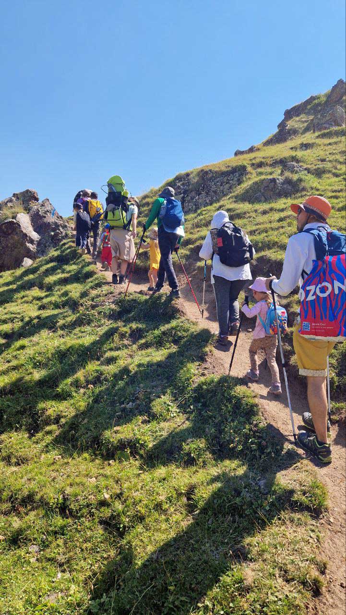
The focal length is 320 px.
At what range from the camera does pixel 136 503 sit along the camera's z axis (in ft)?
14.3

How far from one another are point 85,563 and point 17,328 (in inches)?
308

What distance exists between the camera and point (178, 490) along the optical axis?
4.48 m

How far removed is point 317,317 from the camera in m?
3.90

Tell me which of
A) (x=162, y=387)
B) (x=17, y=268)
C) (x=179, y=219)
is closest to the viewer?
(x=162, y=387)

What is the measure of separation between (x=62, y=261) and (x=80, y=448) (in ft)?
38.1

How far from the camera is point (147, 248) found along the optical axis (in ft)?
49.9

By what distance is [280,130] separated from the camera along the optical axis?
3325 cm

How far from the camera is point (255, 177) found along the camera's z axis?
2084cm

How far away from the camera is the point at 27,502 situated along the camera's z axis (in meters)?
4.66

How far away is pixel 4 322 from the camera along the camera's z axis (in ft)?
35.0

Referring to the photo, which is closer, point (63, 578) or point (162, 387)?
point (63, 578)

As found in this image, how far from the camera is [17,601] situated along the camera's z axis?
343cm

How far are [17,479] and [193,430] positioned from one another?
9.52ft

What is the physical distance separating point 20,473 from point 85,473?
108 cm

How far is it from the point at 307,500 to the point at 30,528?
12.1ft

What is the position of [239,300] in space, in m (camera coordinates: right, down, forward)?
(2.06, -0.22, 9.83)

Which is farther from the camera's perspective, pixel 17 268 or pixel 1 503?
pixel 17 268

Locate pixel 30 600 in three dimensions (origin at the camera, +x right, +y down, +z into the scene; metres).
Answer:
(-1.55, 3.20, 3.46)

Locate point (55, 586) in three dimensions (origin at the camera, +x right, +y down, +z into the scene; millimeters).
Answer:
(-1342, 3186, 3611)

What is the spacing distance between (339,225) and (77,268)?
10.7 m

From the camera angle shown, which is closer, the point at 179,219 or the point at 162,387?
the point at 162,387

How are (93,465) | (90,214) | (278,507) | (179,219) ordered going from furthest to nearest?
(90,214), (179,219), (93,465), (278,507)
